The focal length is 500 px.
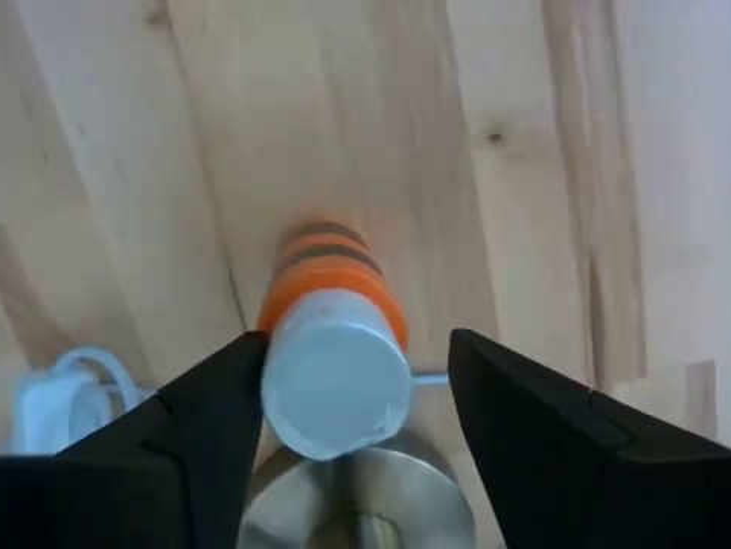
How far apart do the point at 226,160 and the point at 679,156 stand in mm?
163

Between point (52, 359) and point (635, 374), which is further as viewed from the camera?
point (635, 374)

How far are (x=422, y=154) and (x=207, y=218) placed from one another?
0.078m

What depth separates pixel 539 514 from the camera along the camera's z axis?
0.246 ft

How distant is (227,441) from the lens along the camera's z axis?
0.076 metres

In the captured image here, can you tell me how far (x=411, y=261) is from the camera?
184 mm

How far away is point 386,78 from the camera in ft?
0.543

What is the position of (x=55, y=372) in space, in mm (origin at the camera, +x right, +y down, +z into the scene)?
(-106, 34, 160)

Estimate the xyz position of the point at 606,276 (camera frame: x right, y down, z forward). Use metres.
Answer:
(0.092, 0.001, 0.198)

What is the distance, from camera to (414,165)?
17.5cm

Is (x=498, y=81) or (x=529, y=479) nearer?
(x=529, y=479)

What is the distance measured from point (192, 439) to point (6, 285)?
148mm

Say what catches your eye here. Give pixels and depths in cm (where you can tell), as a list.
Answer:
- white looped cord (66, 389)
- white cap (332, 382): 9.0 cm

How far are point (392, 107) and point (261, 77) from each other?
0.045m

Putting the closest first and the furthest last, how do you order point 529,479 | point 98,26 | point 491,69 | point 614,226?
point 529,479
point 98,26
point 491,69
point 614,226

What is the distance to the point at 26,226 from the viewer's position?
6.32 inches

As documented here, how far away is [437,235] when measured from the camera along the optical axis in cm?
18.3

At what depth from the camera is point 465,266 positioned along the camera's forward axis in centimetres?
18.8
